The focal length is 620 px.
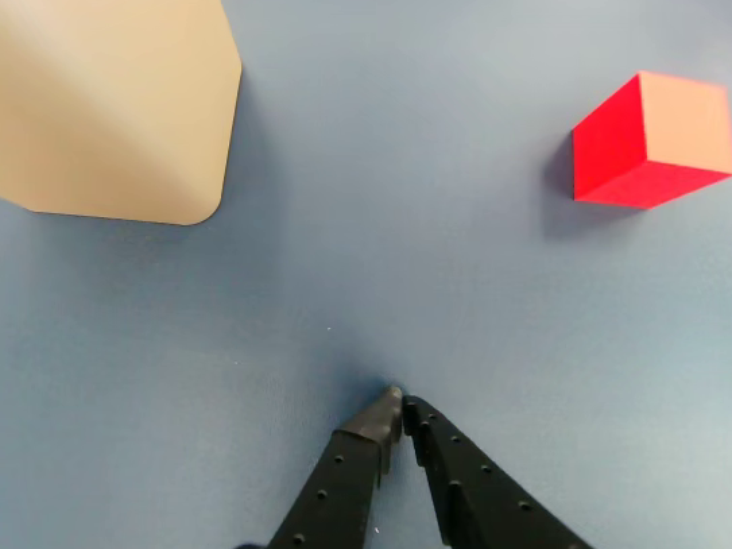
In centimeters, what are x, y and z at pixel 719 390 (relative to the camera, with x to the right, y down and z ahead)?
(10.4, 3.4, 15.3)

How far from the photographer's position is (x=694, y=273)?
0.514ft

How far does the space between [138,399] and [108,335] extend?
0.020m

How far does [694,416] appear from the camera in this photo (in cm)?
15.2

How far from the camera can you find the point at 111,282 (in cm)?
16.0

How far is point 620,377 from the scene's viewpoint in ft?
0.505

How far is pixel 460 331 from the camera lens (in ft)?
0.513

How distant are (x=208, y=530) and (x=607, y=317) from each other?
12.3 centimetres

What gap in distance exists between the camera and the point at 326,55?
0.165 meters

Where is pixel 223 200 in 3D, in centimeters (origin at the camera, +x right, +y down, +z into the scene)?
(-3.8, -2.0, 16.2)

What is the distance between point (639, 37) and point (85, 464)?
209 millimetres

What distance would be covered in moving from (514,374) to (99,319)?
0.373ft

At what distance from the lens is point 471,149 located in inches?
6.37

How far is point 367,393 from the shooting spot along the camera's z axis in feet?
0.510
